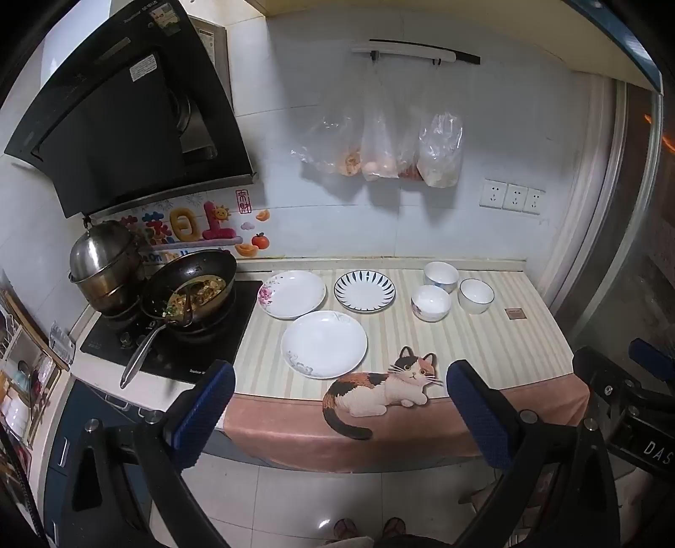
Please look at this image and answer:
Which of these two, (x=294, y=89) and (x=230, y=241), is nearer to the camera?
(x=294, y=89)

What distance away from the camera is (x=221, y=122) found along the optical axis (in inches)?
17.82

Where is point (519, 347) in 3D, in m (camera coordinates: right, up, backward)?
(0.511, -0.171, -0.599)

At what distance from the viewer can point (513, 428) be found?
2.66 inches

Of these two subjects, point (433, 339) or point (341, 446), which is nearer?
point (341, 446)

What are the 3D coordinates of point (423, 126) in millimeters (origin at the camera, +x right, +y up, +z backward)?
(197, 378, -506)

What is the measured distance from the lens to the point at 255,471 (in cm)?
98.0

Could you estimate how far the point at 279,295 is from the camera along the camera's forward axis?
0.791 m

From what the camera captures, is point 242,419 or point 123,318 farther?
point 123,318

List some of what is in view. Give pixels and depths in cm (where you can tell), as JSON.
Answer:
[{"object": "plain white plate", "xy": [323, 344], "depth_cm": 65.4}, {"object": "striped counter mat", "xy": [484, 345], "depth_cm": 62.0}, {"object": "blue-striped plate", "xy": [364, 290], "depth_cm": 79.7}, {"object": "pink flower", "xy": [265, 294], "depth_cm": 78.1}, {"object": "steel pot", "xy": [103, 265]}]

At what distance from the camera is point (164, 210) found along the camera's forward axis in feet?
2.246

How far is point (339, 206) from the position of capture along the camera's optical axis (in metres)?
0.740

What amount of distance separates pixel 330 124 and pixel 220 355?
0.631m

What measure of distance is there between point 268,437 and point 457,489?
1.025 meters

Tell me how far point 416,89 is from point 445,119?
0.127 meters

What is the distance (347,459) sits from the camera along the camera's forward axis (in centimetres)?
52.9

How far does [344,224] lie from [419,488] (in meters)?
1.186

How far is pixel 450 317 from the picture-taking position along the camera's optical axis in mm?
704
